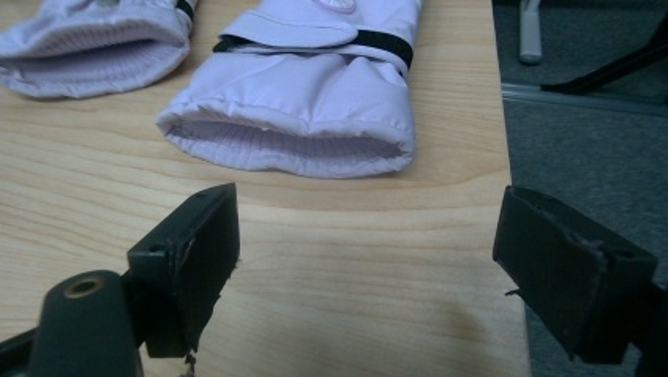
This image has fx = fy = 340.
Can you tell me which is farther away, pixel (x=226, y=67) or pixel (x=291, y=347)? Reply in plain English.
Seen from the camera, of pixel (x=226, y=67) and pixel (x=291, y=347) the further one is pixel (x=226, y=67).
Can you tell me which is farther away, pixel (x=198, y=16) or pixel (x=63, y=89)? Reply in plain English.
Seen from the camera, of pixel (x=198, y=16) and pixel (x=63, y=89) the further one is pixel (x=198, y=16).
Can you tell me which is farther away, pixel (x=273, y=84) or pixel (x=515, y=65)? Reply in plain English.
Seen from the camera, of pixel (x=273, y=84) and pixel (x=515, y=65) the further one is pixel (x=515, y=65).
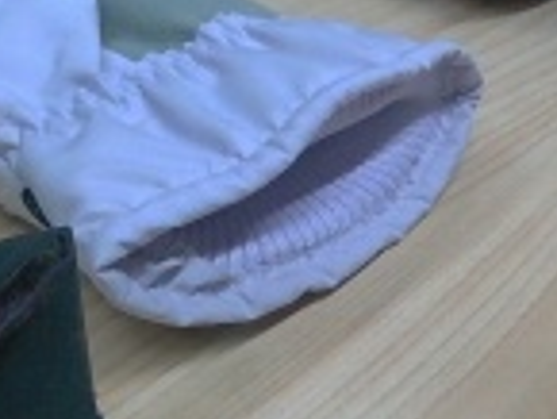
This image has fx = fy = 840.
Can you tell me which is farther away, pixel (x=240, y=347) or pixel (x=482, y=147)? Reply in plain English.
Seen from the camera, of pixel (x=240, y=347) and pixel (x=482, y=147) the further one is pixel (x=482, y=147).
Can you tell me which is farther away, pixel (x=174, y=267) or pixel (x=28, y=355)? Reply in plain English.
Seen from the camera, of pixel (x=174, y=267) and pixel (x=28, y=355) the further one is pixel (x=174, y=267).
